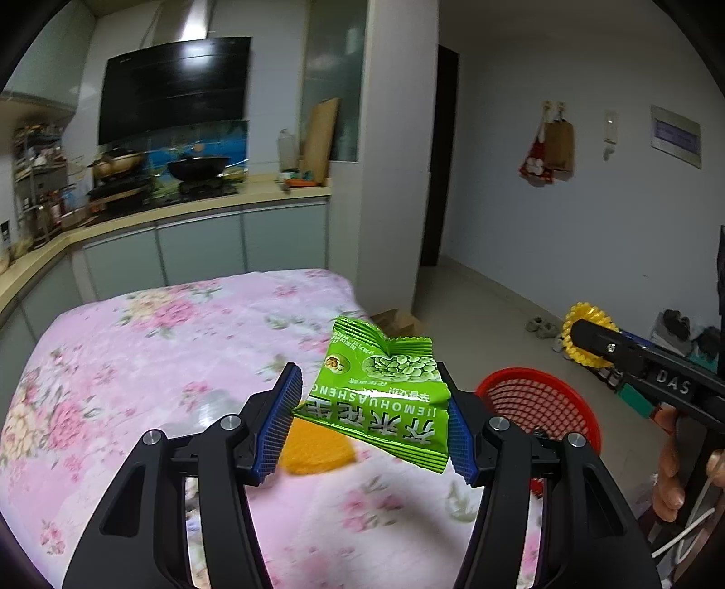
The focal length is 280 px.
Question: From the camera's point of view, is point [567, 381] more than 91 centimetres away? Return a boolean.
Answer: True

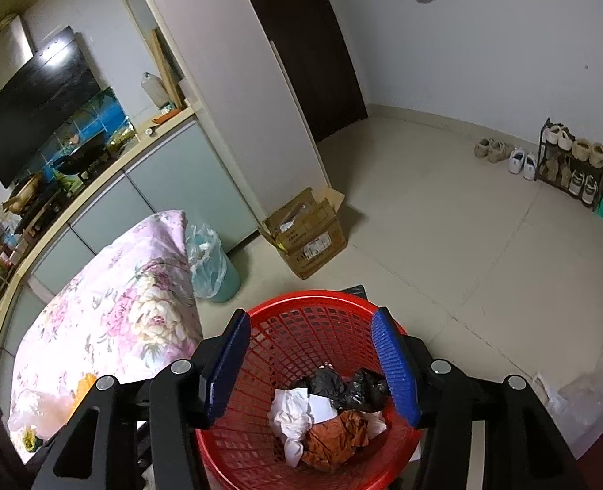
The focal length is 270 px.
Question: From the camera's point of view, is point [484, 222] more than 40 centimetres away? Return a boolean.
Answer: True

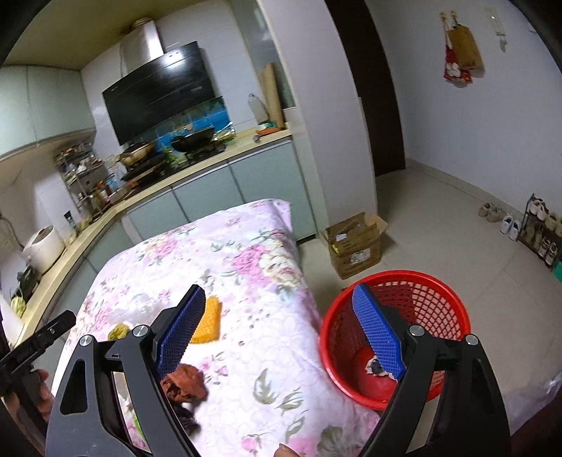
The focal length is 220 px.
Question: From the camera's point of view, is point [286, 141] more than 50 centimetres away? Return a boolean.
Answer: True

